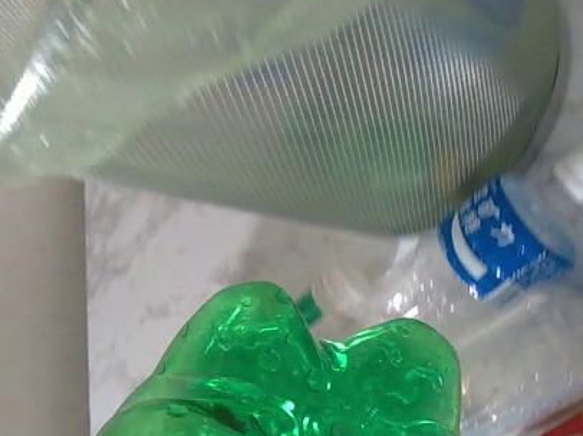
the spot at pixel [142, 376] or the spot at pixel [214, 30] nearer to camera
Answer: the spot at pixel [214, 30]
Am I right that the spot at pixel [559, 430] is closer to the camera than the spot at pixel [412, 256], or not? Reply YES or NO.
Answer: YES
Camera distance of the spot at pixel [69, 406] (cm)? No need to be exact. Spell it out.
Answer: seventy-seven centimetres
